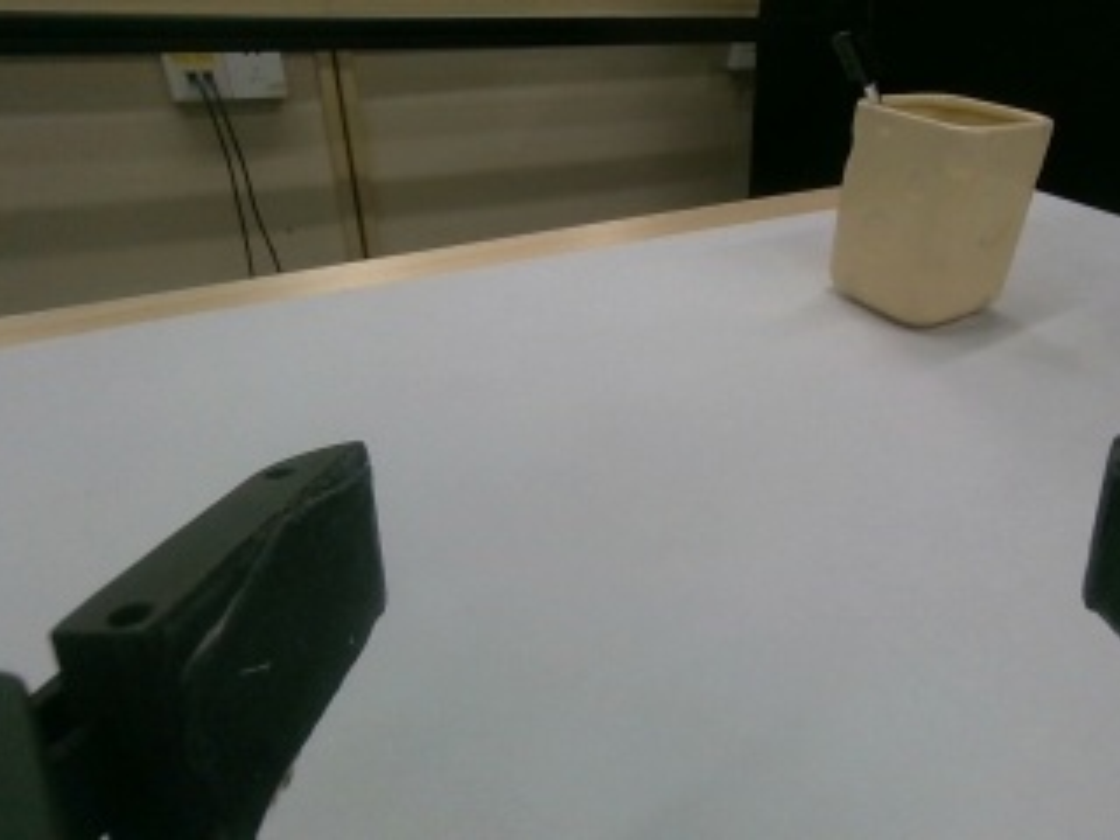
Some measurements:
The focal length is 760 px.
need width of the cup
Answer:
Roughly 3.8 inches.
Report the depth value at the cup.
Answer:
Roughly 14.9 inches.
